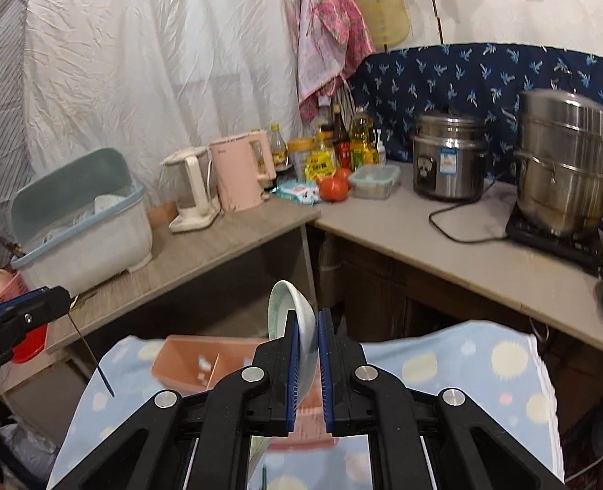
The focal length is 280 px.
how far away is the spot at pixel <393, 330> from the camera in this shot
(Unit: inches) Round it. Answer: 36 in
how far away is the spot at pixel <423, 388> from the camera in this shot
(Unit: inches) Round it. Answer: 12 in
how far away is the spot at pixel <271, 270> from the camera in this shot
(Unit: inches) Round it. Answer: 44 in
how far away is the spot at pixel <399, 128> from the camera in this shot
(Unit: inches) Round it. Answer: 44 in
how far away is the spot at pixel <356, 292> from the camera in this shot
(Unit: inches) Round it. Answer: 39 in
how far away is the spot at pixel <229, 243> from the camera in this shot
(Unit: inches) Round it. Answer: 27 in
